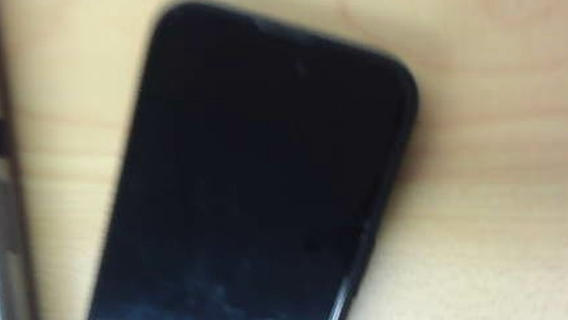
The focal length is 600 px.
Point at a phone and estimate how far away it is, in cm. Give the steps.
Pixel: (246, 261)
Edge pixels: (104, 248), (350, 305)
Span in pixels = sqrt((350 - 104)^2 + (305 - 248)^2) = 253 px
Physical span: about 8.1 cm
Depth = focal length * physical span / span in pixels = 600 * 8.1 / 253 = 19.2 cm
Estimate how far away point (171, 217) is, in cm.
18.6
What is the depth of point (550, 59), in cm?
15.1
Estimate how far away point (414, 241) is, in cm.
17.0
